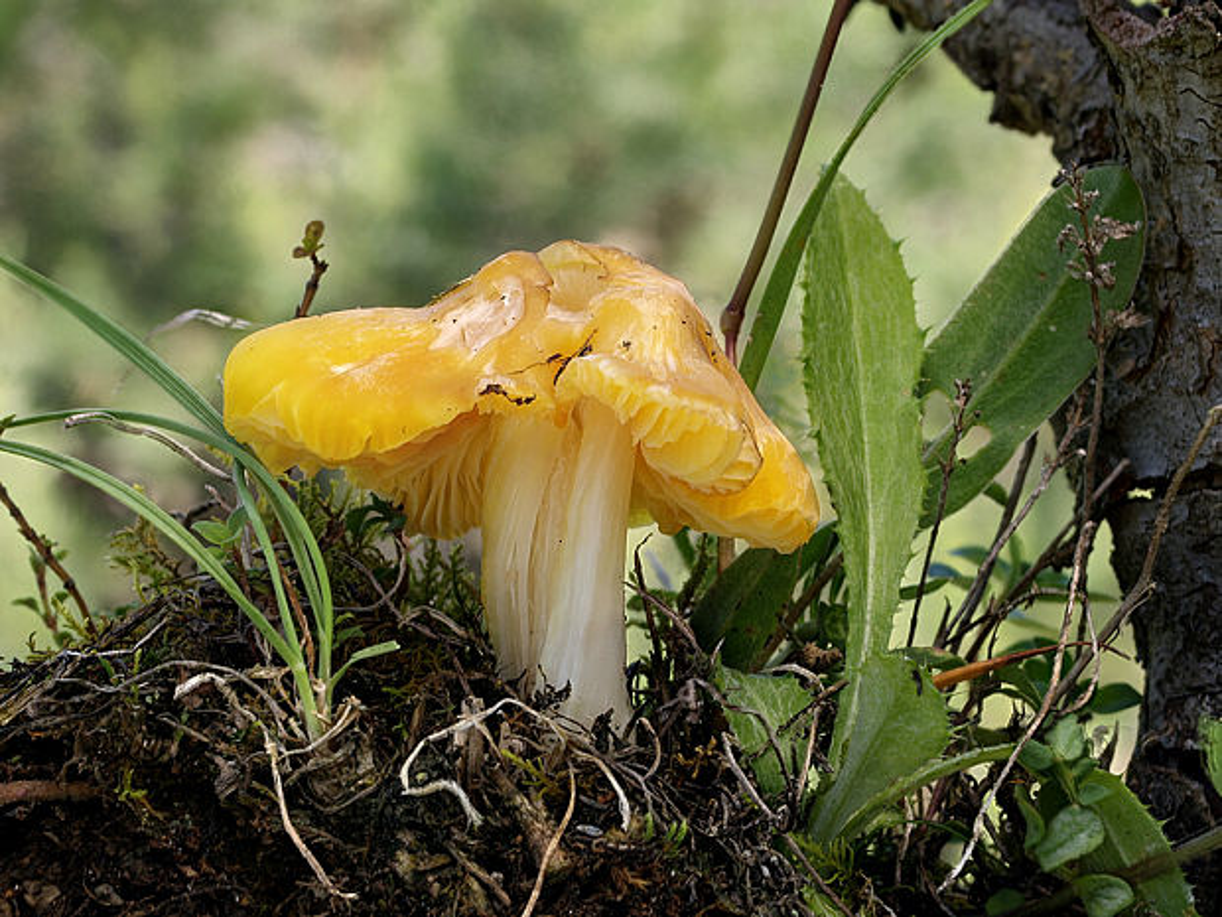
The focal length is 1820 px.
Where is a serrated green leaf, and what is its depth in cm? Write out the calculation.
Position in the image: (862, 421)
Edge pixels: (838, 764), (850, 184)
Apparent span = √((850 - 838)² + (764 - 184)²) = 580 px
True span ≈ 6.4 cm
Distance from the camera = focal length × true span / apparent span = 1820 × 6.4 / 580 = 20.1 cm
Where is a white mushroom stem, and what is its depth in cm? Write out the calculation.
Position in the image: (560, 555)
Edge pixels: (552, 421), (572, 716)
Apparent span = √((572 - 552)² + (716 - 421)²) = 296 px
True span ≈ 3.2 cm
Distance from the camera = focal length × true span / apparent span = 1820 × 3.2 / 296 = 19.7 cm
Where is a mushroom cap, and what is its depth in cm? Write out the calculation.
Position in the image: (509, 367)
Edge pixels: (225, 367), (775, 426)
Apparent span = √((775 - 225)² + (426 - 367)²) = 553 px
True span ≈ 5.5 cm
Distance from the camera = focal length × true span / apparent span = 1820 × 5.5 / 553 = 18.1 cm
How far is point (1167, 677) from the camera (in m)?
0.210
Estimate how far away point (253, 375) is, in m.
0.179
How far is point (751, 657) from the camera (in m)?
0.205
